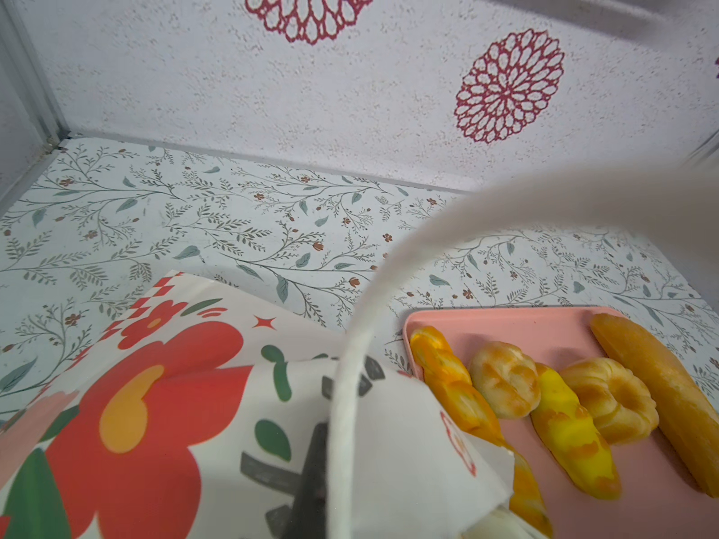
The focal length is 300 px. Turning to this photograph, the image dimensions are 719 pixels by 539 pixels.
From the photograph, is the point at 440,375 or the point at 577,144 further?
the point at 577,144

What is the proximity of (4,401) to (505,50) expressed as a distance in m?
0.724

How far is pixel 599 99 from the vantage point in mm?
563

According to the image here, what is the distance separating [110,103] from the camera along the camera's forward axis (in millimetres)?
456

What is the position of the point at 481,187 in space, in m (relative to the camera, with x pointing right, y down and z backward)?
(0.259, -0.167, -0.674)

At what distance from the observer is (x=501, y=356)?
34.9 centimetres

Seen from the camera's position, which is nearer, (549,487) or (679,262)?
(549,487)

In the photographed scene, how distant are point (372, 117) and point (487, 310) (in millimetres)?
354

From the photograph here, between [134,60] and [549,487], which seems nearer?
[549,487]

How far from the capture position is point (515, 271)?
0.523 meters

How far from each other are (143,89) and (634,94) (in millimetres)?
822

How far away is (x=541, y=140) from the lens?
23.99 inches

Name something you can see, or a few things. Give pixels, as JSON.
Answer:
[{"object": "white cord handle", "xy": [345, 373]}]

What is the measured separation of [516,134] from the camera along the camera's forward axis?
59.5 centimetres

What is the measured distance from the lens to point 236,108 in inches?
19.22

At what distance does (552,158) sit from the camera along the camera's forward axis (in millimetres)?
644

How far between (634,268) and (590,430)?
430 mm

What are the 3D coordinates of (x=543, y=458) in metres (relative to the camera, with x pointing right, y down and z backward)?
(0.195, 0.189, -0.342)
